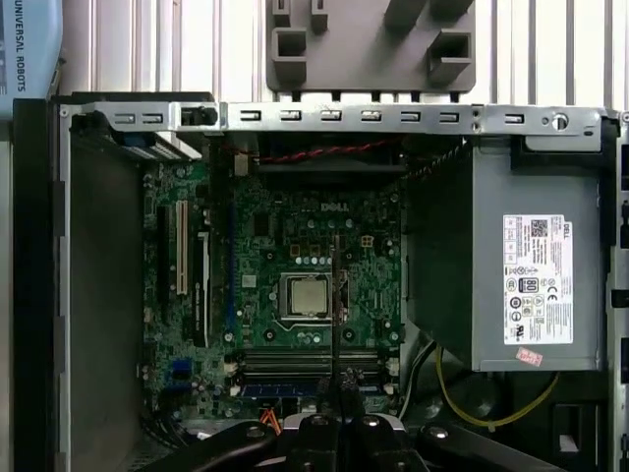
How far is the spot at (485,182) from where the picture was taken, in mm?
Around 231 millimeters.
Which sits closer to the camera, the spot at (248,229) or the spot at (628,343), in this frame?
The spot at (628,343) sits closer.
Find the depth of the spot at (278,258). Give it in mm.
Depth: 371 millimeters.
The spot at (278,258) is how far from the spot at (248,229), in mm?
The distance is about 39 millimeters.
